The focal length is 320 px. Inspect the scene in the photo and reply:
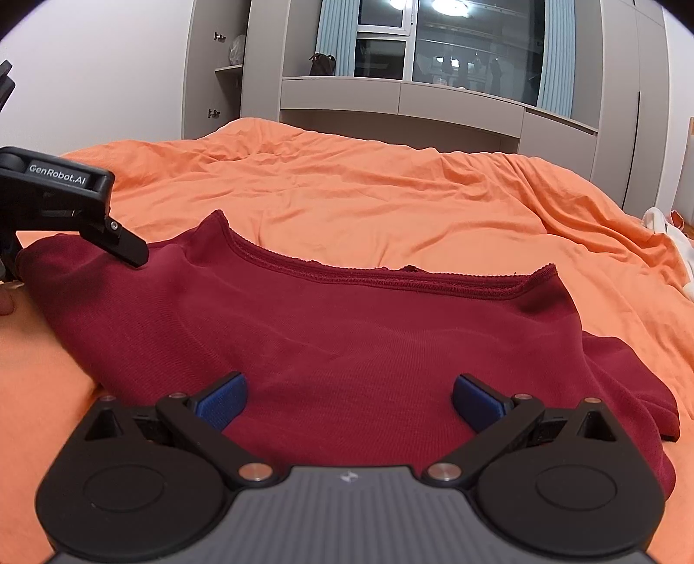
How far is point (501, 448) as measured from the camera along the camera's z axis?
0.062 m

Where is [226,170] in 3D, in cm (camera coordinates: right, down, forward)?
(-35.5, -37.5, 82.0)

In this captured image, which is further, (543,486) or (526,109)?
(526,109)

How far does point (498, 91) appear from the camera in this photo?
1904 mm

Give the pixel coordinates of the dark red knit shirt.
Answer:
(347, 339)

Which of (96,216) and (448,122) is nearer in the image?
(96,216)

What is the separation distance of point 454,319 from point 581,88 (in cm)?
226.9

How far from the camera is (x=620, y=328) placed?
11.68 inches

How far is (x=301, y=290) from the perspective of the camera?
29.5cm

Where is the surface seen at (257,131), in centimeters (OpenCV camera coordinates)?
(-35.9, -65.6, 108.7)

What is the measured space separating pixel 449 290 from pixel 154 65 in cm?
195.6

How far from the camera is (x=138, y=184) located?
63.8 centimetres

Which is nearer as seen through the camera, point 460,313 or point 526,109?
point 460,313

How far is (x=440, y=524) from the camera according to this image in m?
0.042

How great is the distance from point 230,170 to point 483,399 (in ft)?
2.991

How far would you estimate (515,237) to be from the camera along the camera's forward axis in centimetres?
55.3

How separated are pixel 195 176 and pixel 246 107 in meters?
1.307

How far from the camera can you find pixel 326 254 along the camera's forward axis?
0.403 m
